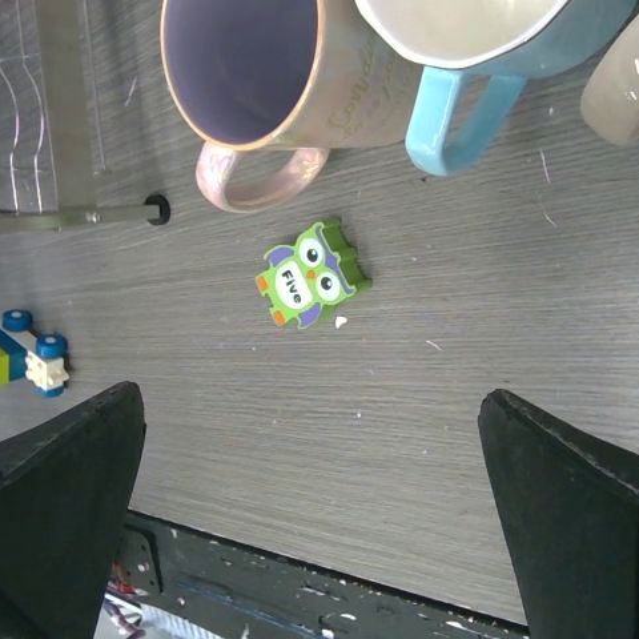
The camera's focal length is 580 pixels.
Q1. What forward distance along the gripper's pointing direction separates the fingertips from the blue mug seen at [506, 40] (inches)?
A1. 4.2 in.

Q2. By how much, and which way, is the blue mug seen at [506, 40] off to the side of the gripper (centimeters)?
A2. Right: 6.3 cm.

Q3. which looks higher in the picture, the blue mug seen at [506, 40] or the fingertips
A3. The blue mug seen at [506, 40].

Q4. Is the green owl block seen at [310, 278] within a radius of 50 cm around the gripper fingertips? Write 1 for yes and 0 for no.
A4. 1

